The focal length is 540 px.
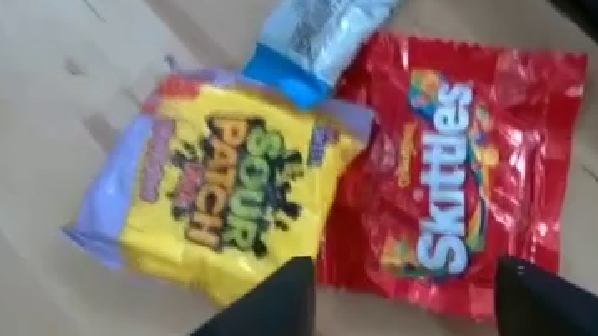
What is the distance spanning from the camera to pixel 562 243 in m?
0.15

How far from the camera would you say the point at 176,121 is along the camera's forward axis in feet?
0.54

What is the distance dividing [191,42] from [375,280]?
0.10m

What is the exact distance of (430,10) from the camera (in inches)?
6.80

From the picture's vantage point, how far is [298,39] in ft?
0.54

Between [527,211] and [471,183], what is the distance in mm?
18

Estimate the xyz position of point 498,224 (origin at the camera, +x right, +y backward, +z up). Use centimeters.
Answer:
(5.7, -14.9, -1.6)

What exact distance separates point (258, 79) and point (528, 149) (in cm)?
8.3

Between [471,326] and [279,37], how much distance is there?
0.10 m

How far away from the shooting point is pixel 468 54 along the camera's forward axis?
0.16 metres

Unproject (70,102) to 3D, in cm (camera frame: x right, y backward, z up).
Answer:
(-7.6, -19.3, 2.2)

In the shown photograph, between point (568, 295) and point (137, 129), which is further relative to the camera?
point (137, 129)

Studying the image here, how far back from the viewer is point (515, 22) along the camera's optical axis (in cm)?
16.7

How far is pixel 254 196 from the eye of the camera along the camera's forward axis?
0.501ft

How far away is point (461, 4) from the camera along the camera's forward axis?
17.1 cm

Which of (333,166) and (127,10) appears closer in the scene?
(333,166)

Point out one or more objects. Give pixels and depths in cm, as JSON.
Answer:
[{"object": "red packet", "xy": [453, 173], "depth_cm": 15.3}]
